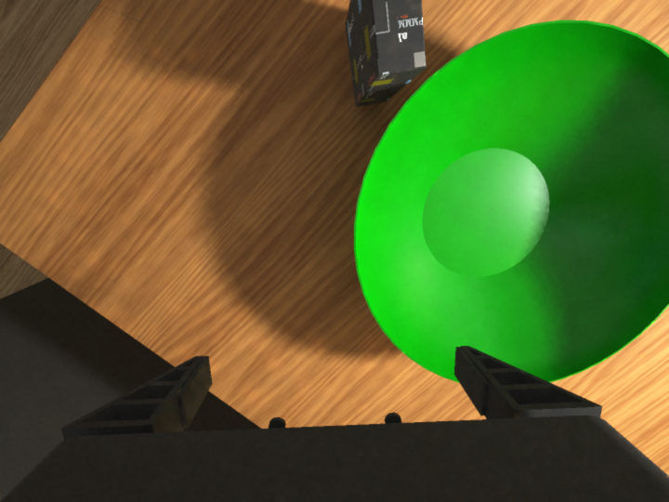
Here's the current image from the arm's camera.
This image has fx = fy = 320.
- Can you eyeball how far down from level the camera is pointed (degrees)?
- Around 74 degrees.
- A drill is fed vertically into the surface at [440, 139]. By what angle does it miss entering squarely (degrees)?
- Around 36 degrees.
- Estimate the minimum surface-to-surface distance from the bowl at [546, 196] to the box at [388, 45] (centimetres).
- Around 0.6 centimeters.
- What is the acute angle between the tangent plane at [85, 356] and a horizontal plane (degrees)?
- Around 90 degrees.
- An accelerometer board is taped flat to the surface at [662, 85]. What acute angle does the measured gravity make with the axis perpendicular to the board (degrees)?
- Around 63 degrees.
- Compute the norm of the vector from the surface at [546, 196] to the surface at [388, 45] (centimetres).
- Around 19.0 centimeters.
